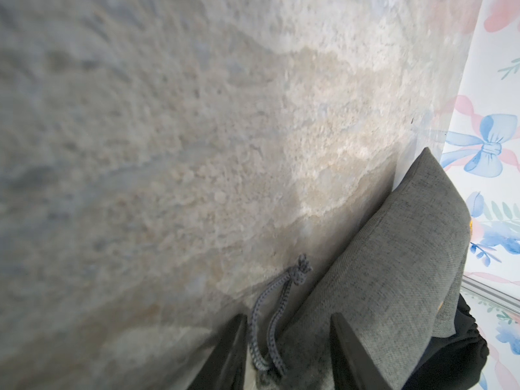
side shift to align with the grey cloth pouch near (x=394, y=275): Right by 0.062 m
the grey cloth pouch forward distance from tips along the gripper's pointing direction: 0.034 m
